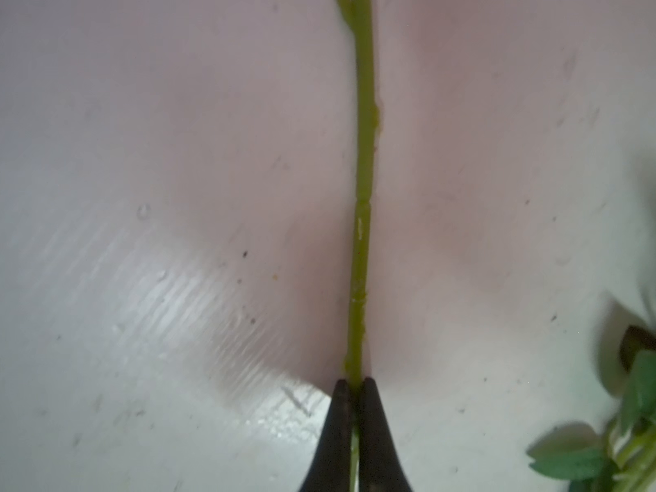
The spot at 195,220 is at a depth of 79 mm.
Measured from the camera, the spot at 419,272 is 89 mm away.
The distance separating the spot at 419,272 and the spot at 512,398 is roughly 68 mm.
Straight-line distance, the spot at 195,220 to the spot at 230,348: 39 mm.
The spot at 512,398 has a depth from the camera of 105 mm.
